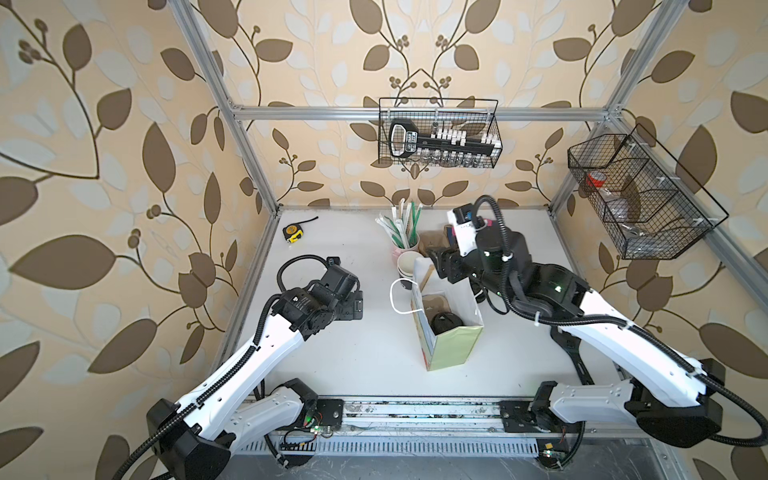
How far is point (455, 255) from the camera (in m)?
0.55
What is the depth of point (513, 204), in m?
1.25
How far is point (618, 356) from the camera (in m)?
0.42
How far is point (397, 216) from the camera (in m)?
0.97
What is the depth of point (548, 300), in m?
0.42
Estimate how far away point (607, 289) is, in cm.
97.0
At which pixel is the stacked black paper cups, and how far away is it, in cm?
(405, 267), 89.8 cm
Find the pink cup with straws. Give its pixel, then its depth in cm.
(400, 227), 88.4 cm
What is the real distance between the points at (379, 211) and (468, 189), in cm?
37.1
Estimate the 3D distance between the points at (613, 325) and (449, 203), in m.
0.89
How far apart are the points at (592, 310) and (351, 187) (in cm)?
94.8
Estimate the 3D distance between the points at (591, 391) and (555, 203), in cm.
83.9
